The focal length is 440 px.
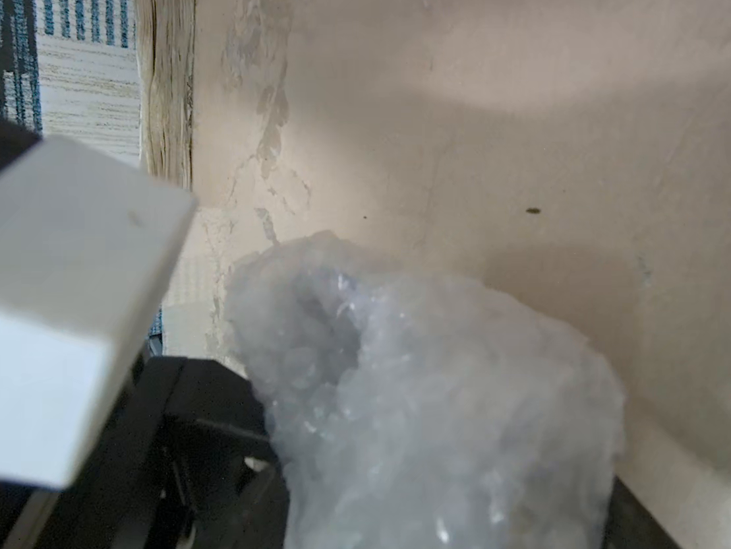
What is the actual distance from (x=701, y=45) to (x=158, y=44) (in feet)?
1.353

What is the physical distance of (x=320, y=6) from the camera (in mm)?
221

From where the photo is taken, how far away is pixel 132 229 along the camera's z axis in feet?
0.217

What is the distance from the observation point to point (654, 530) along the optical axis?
71 millimetres

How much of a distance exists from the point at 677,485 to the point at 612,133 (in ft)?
0.276

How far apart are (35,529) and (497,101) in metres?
0.150

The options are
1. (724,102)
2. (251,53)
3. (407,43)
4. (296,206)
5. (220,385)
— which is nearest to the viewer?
(724,102)

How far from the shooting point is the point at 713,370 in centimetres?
9.3

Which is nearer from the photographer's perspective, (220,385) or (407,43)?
(220,385)

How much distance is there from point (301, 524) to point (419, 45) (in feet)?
0.490

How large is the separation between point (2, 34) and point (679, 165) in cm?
65.9

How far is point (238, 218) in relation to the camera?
34.8cm

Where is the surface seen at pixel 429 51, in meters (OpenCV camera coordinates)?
(0.024, -0.078, 0.159)

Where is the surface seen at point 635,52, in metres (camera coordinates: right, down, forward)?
(0.067, -0.052, 0.098)

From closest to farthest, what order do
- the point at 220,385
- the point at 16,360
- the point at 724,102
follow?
the point at 16,360
the point at 724,102
the point at 220,385

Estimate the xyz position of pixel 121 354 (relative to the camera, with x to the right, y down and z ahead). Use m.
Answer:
(-0.028, 0.008, 0.058)

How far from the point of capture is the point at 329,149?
22.7 cm

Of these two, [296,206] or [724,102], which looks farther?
[296,206]

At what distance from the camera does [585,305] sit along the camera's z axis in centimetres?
11.8

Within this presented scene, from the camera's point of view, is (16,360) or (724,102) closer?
(16,360)

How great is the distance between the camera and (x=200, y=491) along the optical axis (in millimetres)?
138

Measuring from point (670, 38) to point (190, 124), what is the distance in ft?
1.360

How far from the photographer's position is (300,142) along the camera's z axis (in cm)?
25.2
